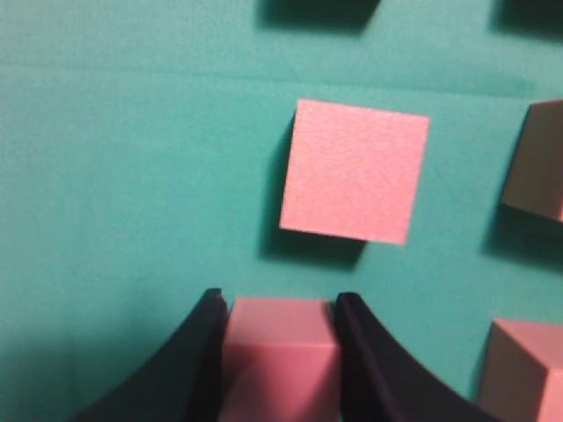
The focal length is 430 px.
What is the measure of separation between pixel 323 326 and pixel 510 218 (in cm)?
6.6

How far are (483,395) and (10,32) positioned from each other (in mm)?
177

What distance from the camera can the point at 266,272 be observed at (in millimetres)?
133

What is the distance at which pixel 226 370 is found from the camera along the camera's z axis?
102mm

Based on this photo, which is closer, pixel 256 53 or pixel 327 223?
pixel 327 223

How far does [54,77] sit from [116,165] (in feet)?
0.097

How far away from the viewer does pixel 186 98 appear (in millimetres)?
125

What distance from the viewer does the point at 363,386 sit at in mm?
76

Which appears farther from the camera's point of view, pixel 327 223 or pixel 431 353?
pixel 431 353

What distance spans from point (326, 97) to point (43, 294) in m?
0.105

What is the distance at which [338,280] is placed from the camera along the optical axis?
133mm

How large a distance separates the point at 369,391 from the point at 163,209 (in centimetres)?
8.2

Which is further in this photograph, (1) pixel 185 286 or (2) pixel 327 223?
(1) pixel 185 286

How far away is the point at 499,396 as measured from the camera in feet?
0.420

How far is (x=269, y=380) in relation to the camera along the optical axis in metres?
0.102

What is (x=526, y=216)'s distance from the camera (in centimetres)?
12.9

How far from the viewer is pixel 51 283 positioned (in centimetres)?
13.3

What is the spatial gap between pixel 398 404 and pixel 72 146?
10.9cm

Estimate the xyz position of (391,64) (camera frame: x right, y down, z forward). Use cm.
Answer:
(3.1, -3.7, 12.3)

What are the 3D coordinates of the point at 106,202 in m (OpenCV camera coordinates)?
(-0.053, 0.002, 0.130)

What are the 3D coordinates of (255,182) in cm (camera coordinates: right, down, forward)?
(-0.8, -0.4, 12.8)
